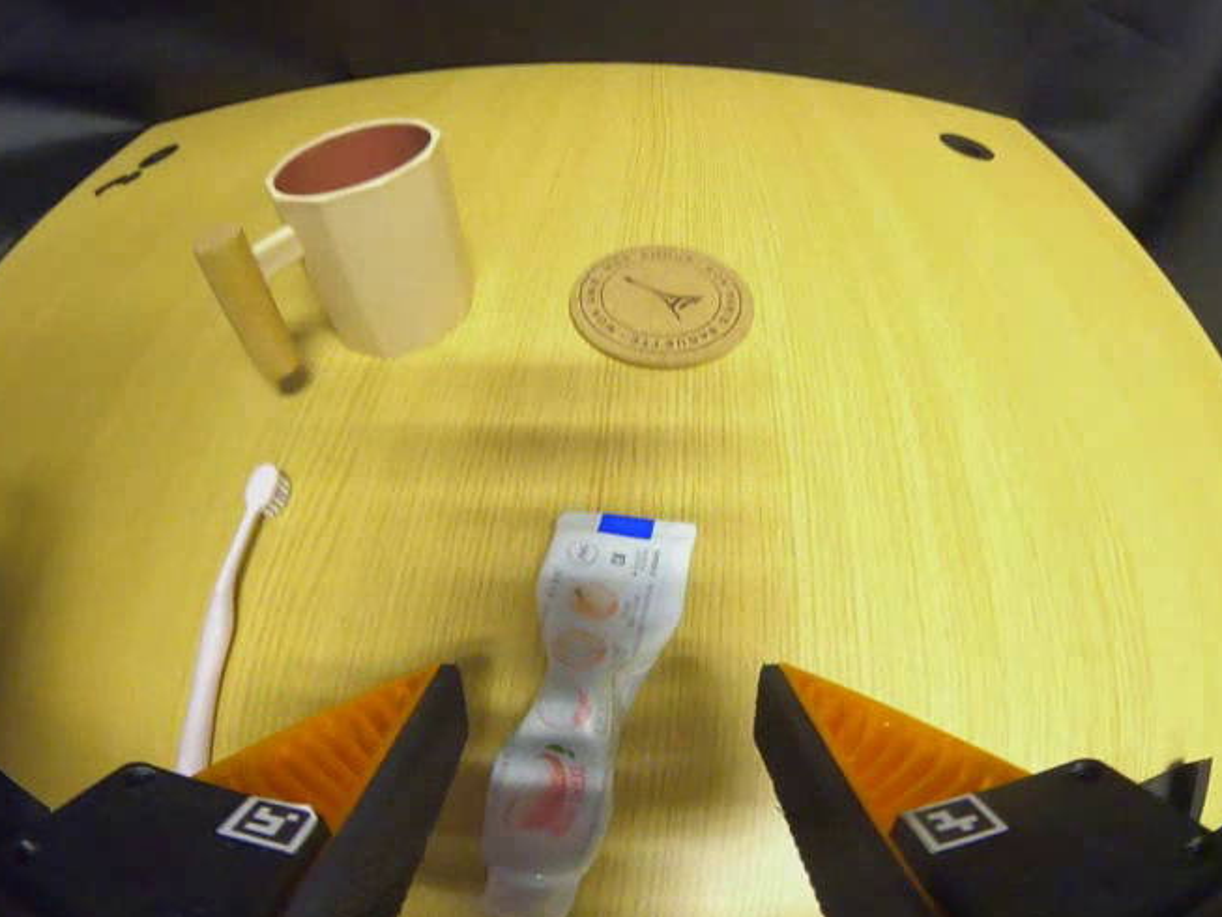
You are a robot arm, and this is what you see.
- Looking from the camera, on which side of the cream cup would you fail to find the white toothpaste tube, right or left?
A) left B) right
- A
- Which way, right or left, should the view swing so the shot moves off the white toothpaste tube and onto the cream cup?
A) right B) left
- B
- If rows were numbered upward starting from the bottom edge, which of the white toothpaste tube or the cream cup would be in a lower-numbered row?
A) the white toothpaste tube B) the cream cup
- A
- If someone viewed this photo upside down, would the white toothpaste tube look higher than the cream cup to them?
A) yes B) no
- A
